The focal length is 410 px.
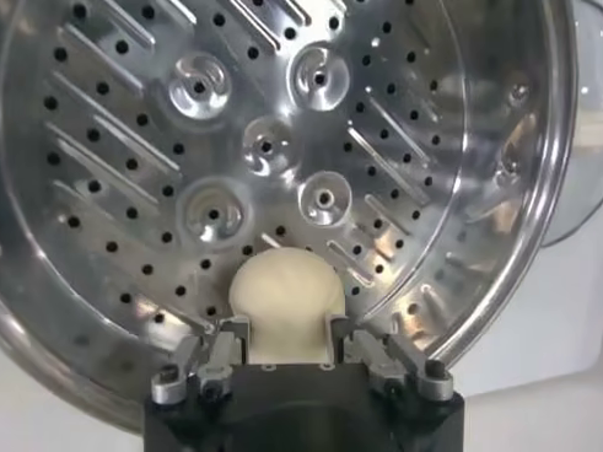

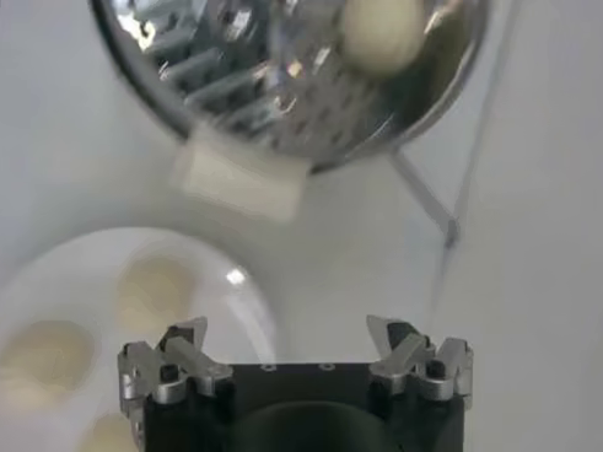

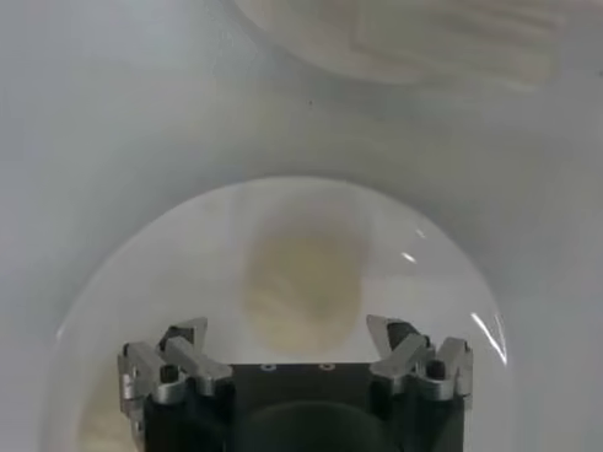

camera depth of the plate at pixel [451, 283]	29 cm.
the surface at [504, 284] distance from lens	31 cm.
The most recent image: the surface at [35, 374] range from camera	24 cm.
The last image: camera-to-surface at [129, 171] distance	25 cm.
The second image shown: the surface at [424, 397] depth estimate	15 cm.
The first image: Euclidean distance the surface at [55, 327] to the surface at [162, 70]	14 cm.
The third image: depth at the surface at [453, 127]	30 cm.
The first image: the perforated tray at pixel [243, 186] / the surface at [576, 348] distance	61 cm.
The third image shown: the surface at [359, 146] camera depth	28 cm.
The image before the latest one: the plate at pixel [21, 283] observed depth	37 cm.
